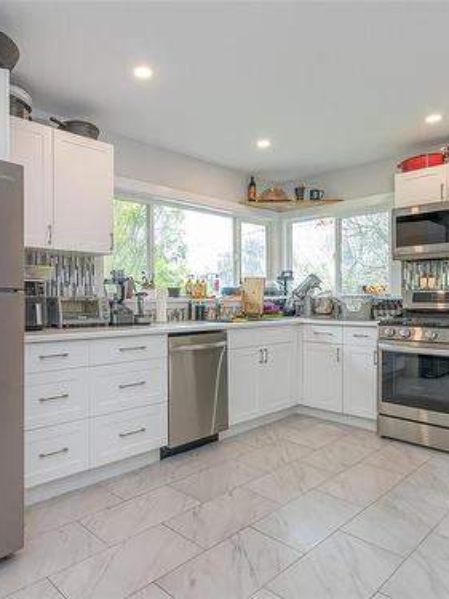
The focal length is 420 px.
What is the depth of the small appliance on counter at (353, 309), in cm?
378.9
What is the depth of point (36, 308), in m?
2.529
